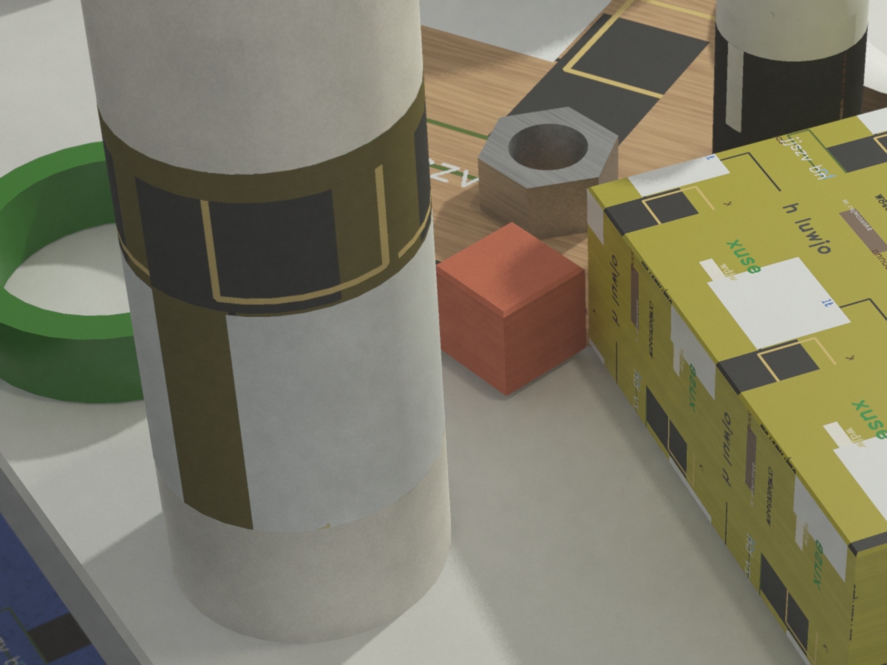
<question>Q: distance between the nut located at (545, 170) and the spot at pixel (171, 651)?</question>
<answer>around 224 mm</answer>
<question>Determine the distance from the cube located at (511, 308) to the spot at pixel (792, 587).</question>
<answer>around 122 mm</answer>
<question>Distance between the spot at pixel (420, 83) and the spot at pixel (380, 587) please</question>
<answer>around 141 mm</answer>
